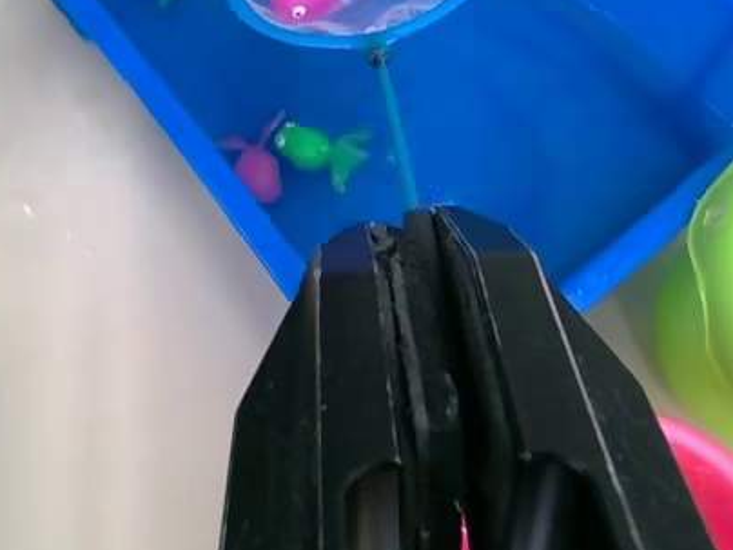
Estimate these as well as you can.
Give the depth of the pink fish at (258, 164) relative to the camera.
28.1 cm.
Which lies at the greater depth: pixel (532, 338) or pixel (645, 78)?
Pixel (645, 78).
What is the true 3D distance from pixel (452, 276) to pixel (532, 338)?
1.3 cm.
